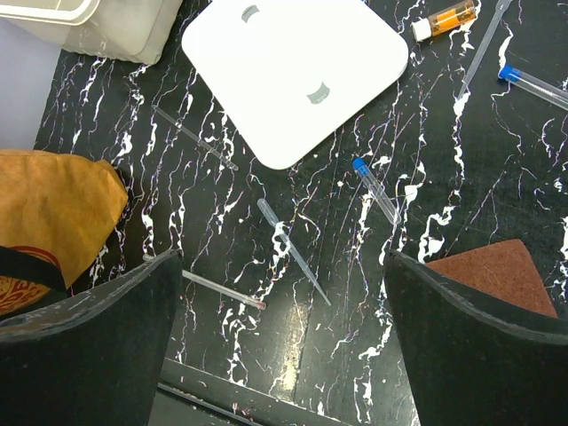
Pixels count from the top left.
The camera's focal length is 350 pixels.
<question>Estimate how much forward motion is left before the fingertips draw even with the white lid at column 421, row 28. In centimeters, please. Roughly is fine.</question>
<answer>33 cm.</answer>
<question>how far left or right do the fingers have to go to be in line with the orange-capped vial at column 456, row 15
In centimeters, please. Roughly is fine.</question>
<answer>Right: 19 cm.</answer>
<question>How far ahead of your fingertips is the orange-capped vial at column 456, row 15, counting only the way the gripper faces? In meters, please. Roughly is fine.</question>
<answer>0.34 m.</answer>
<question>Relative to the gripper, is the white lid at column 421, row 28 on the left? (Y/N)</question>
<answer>N.</answer>
